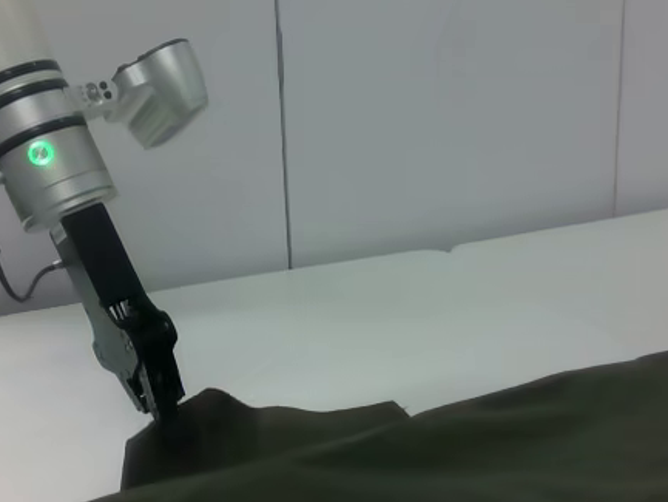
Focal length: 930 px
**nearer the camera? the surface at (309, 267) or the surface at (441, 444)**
the surface at (441, 444)

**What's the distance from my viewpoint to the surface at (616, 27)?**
about 101.5 centimeters

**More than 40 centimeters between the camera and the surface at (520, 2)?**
yes

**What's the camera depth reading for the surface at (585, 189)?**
about 106.4 centimeters

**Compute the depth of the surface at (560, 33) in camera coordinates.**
about 99.2 centimeters

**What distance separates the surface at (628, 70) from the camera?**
about 103.7 centimeters

